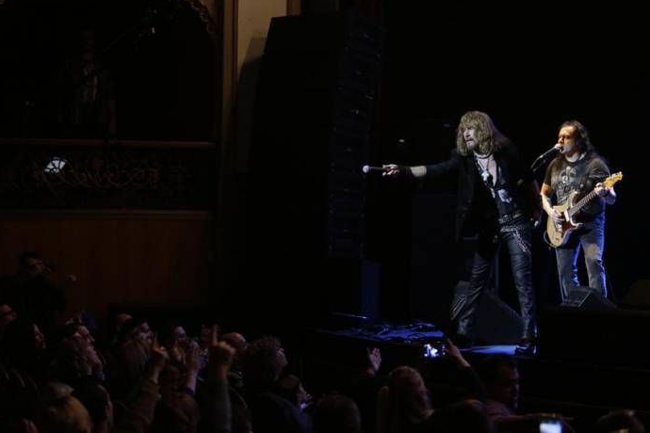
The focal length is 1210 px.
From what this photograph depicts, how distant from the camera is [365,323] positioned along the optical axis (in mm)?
9851

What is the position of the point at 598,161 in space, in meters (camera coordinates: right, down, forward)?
(1.98, -0.40, 8.75)

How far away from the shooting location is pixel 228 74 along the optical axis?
442 inches

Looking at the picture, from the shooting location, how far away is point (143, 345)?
6653mm

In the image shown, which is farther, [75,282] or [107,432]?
[75,282]

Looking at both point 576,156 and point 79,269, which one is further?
point 79,269

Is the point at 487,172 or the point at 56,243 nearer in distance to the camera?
the point at 487,172

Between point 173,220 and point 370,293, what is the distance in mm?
2274

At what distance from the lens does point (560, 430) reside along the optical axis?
3.91 m

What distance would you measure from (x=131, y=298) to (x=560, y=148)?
442cm

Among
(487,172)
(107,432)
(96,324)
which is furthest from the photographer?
(96,324)

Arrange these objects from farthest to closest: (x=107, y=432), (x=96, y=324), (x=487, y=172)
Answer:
(x=96, y=324), (x=487, y=172), (x=107, y=432)

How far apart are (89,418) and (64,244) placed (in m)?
6.83

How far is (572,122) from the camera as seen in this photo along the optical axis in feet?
29.0

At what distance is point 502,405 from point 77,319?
12.0ft

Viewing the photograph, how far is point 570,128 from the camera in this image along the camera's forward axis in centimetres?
879

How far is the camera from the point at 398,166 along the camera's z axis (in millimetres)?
8971

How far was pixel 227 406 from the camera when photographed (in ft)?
14.5

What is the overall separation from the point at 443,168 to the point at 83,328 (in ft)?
9.90

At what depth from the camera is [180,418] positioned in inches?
178

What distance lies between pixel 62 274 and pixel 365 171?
328cm

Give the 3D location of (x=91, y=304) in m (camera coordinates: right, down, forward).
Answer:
(-2.13, 0.81, 11.12)

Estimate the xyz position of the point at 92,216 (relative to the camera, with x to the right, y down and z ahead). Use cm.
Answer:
(-213, 0, 1114)
